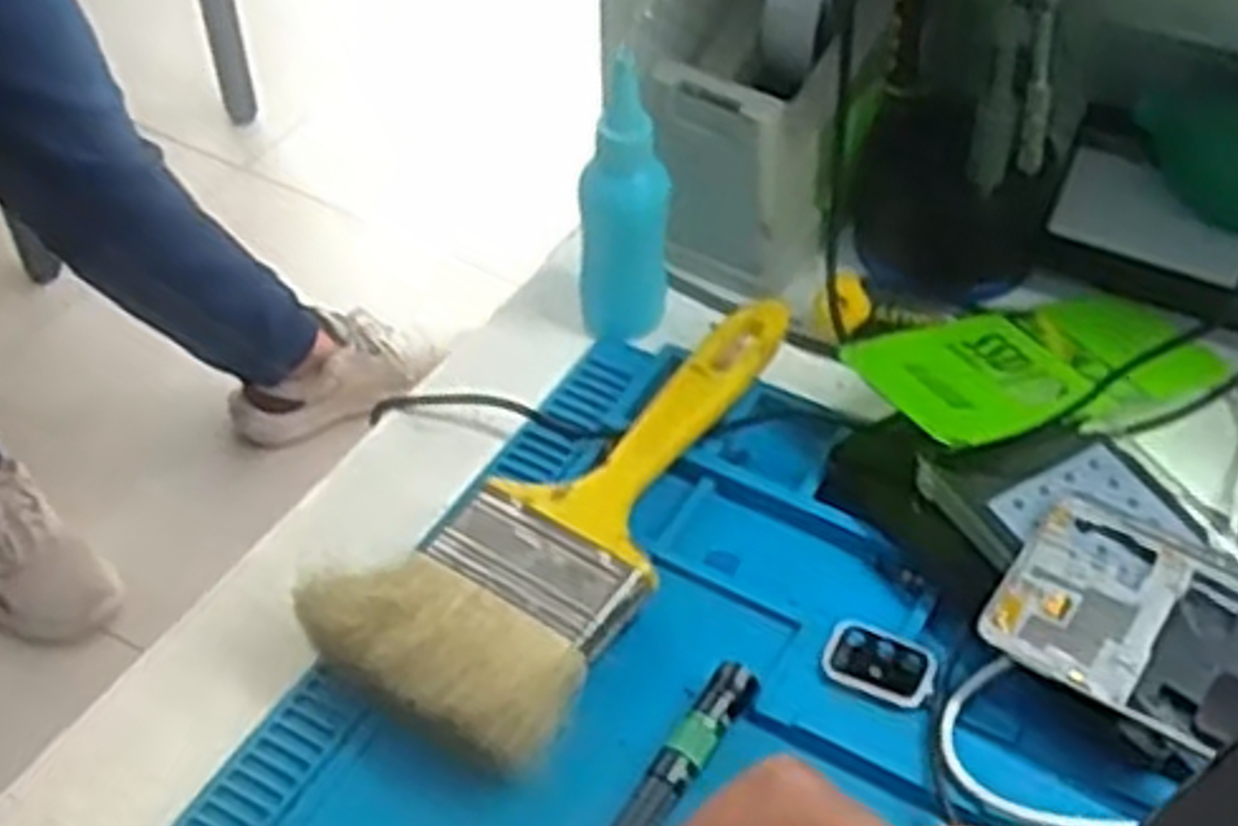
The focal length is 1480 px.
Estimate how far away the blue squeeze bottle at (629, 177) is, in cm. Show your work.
Edges: (624, 48), (624, 343)
Actual size ≈ 11.4 cm
Size in pixels = 343 − 48 = 295 px
Distance = focal length × actual size ÷ size in pixels = 1480 × 11.4 ÷ 295 = 57.2 cm
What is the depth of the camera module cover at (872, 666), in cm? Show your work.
Edges: (823, 646), (933, 690)
Actual size ≈ 3.9 cm
Size in pixels = √((933 − 823)² + (690 − 646)²) = 118 px
Distance = focal length × actual size ÷ size in pixels = 1480 × 3.9 ÷ 118 = 48.9 cm
